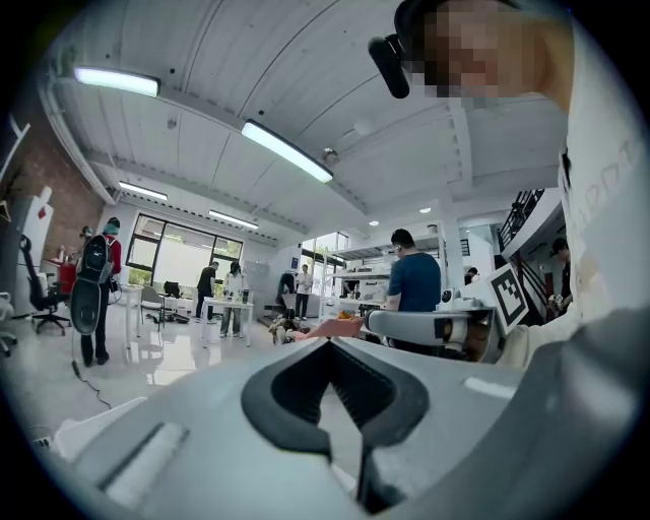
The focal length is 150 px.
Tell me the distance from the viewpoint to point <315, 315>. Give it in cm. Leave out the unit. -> 533.4
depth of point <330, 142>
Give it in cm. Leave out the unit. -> 165.4
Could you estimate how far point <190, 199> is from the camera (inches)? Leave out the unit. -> 115.3
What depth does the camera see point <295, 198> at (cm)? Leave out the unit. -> 299.0
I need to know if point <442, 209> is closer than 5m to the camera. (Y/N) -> Y.
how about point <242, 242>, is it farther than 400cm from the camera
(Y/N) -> Y.
